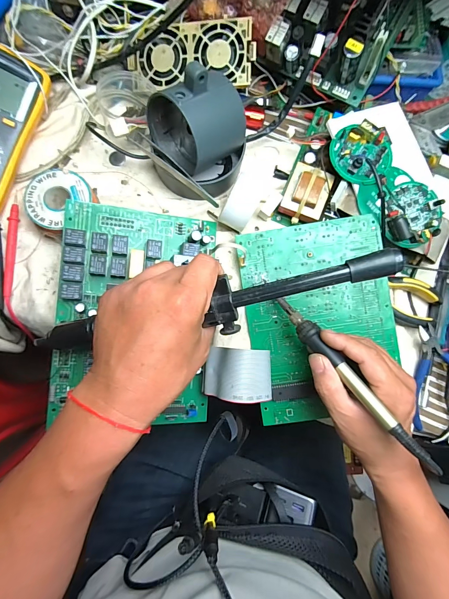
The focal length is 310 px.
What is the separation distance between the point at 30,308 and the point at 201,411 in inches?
8.68

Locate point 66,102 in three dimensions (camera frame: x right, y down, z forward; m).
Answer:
(-0.187, -0.233, 0.365)

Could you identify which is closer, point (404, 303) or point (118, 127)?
point (118, 127)

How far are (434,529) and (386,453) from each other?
0.261ft

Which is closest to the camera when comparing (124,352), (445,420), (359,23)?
(124,352)

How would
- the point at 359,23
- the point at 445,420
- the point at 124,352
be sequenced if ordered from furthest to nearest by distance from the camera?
the point at 445,420 → the point at 359,23 → the point at 124,352

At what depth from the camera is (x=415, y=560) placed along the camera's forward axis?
27.8cm

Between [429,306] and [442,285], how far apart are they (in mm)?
29

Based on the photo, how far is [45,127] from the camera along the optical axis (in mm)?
362

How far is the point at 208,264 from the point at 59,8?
396mm

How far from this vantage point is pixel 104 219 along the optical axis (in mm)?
322

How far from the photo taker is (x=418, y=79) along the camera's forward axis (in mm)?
378

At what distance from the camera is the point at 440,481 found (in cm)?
67.2

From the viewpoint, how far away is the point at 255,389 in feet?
0.99

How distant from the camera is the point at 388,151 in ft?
1.15

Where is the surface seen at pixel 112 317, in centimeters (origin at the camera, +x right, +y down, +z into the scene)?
(-7.9, 1.2, 21.7)

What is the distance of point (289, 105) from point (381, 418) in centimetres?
33.9

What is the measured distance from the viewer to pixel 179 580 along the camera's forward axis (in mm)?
276

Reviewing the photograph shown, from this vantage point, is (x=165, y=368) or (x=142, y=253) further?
(x=142, y=253)

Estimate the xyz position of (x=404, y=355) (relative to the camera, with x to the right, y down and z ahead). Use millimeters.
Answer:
(219, 68, 374)

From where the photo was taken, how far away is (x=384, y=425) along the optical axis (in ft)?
0.85

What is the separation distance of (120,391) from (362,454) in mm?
235

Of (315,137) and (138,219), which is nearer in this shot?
(138,219)
